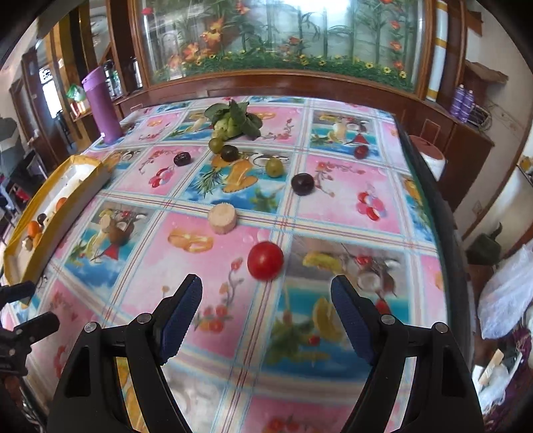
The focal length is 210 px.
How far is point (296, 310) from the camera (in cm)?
15.4
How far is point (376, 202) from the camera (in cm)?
22.6
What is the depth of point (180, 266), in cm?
18.3
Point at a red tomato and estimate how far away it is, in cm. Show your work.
Location: (265, 257)
Opposite edges: (256, 279), (273, 243)
Span in pixels = √((273 − 256)² + (279 − 243)²) = 40 px
Actual span ≈ 3.2 cm
Depth = focal length × actual span ÷ span in pixels = 210 × 3.2 ÷ 40 = 16.8 cm
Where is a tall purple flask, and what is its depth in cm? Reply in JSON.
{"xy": [112, 130], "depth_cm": 39.3}
